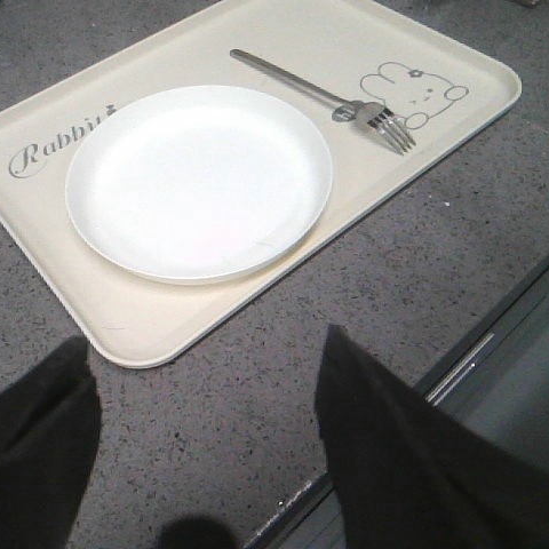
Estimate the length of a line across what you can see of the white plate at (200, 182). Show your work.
Real size ≈ 18.1 cm
Opposite edges: (66, 184), (331, 184)
Size in pixels = 331 − 66 = 265 px
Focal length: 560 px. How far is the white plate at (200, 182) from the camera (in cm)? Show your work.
Depth = focal length × real size / size in pixels = 560 × 18.1 / 265 = 38.2 cm
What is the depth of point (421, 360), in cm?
31.2
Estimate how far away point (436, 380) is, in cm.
31.4
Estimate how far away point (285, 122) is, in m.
0.41
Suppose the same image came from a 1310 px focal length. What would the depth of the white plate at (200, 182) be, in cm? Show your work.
Depth = focal length × real size / size in pixels = 1310 × 18.1 / 265 = 89.5 cm
